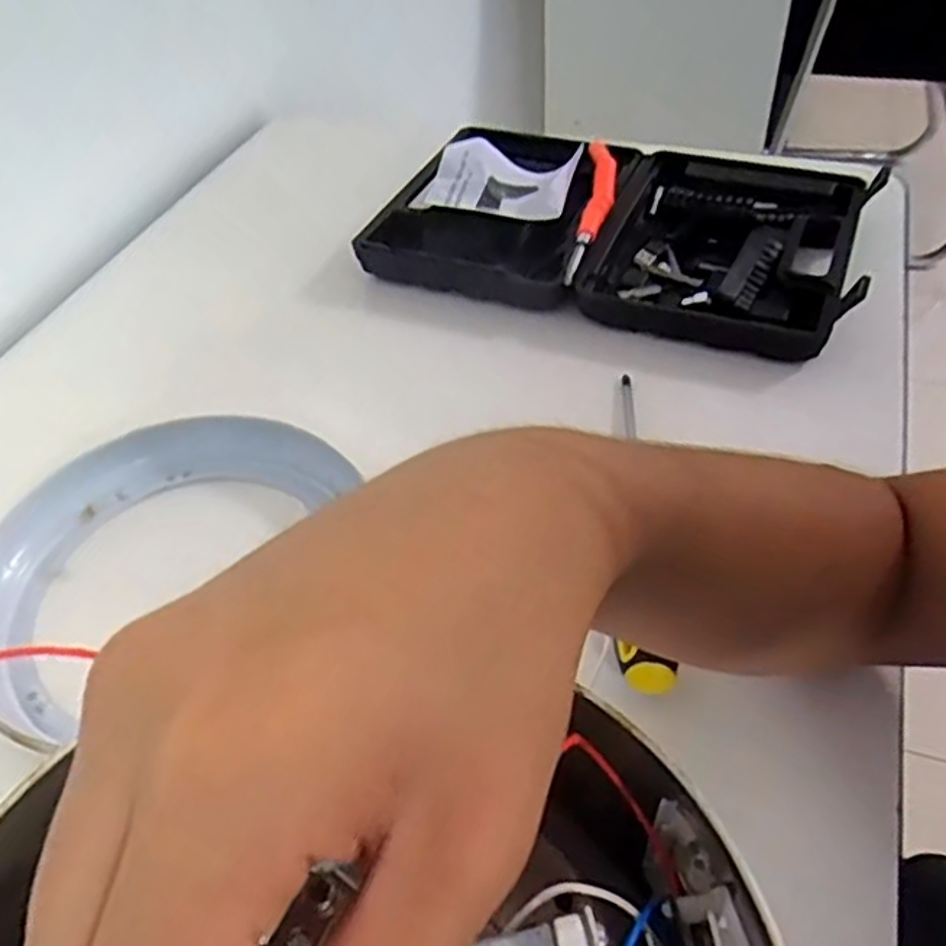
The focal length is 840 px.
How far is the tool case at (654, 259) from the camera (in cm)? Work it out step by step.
Opposite edges: (361, 229), (871, 282)
Actual size: about 39.2 cm
Size in pixels = sqrt((871 - 361)^2 + (282 - 229)^2) = 513 px
Depth = focal length * actual size / size in pixels = 840 * 39.2 / 513 = 64.2 cm
